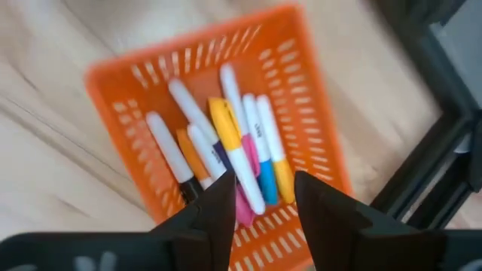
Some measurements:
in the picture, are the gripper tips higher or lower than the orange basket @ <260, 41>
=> lower
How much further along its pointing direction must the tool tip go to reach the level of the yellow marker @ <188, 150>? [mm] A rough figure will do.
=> 59
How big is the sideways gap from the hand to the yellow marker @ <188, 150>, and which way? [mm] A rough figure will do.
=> left 47
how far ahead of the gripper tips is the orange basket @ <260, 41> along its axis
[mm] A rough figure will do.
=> 73
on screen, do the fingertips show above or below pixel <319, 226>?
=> above
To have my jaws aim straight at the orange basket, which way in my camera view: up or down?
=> up
